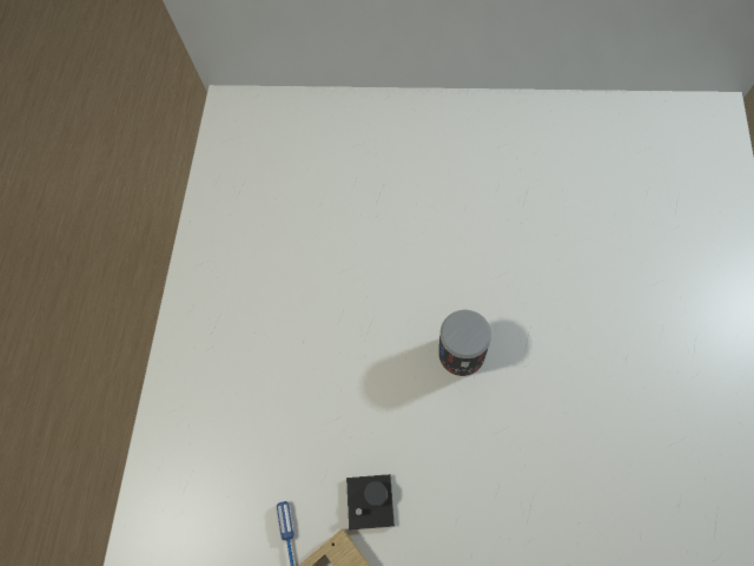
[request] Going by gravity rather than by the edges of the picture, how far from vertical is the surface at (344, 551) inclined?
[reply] 90 deg
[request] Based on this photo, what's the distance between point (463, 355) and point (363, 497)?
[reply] 26 centimetres
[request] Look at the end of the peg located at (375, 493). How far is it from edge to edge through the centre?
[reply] 3 centimetres
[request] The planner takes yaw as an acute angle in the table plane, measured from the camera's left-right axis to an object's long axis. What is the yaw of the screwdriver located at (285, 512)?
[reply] 77 deg
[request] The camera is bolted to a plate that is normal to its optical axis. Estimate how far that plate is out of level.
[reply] 23 deg
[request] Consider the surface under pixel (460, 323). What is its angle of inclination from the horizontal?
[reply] 0 deg
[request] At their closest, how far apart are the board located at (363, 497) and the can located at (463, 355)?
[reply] 18 centimetres
